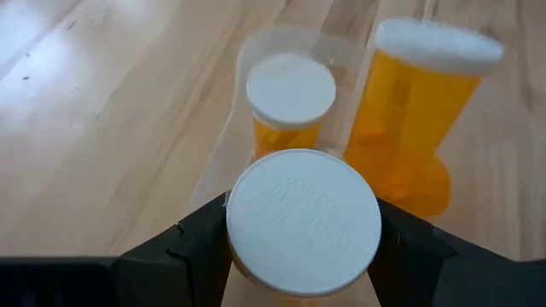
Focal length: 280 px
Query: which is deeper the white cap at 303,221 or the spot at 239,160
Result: It's the spot at 239,160.
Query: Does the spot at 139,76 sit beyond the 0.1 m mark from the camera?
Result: yes
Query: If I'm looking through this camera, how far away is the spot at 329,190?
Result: I'd say 8.4 cm.
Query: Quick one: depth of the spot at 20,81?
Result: 21.9 cm from the camera.
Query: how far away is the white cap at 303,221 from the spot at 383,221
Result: approx 2.4 cm
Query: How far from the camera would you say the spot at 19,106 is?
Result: That's 20.9 cm.
